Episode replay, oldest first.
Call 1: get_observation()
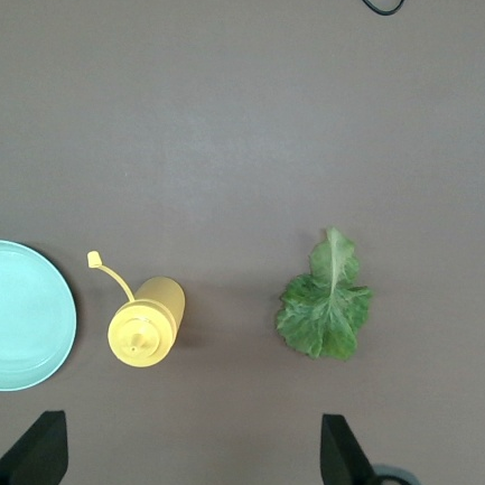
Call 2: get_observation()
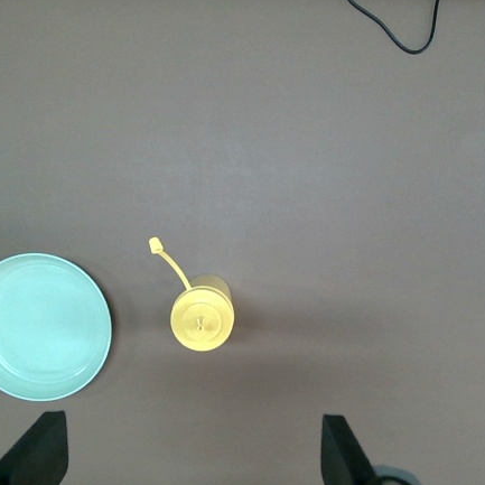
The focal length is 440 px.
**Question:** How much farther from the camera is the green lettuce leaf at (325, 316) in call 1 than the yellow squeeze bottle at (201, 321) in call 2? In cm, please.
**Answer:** 14.1 centimeters.

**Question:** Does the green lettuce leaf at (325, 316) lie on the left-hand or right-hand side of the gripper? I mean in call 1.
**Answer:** Right.

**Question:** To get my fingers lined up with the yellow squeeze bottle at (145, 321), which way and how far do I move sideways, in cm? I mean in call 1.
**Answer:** Left by 6.1 centimeters.

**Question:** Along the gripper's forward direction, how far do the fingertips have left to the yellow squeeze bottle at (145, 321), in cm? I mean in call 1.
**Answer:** 23.2 centimeters.

